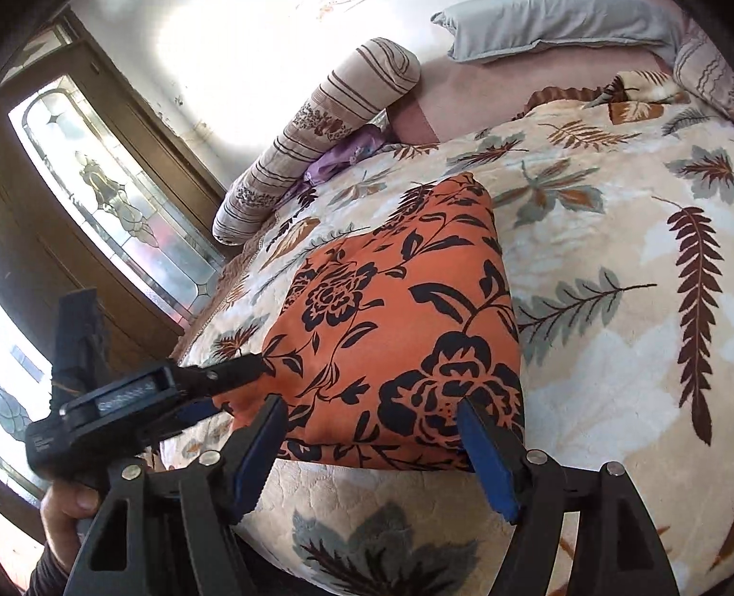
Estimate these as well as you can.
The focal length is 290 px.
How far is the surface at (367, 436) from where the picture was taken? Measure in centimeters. 14
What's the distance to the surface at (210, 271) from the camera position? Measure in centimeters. 109
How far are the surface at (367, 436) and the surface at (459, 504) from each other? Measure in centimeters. 7
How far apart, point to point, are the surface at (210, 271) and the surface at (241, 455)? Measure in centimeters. 120
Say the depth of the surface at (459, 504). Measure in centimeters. 13
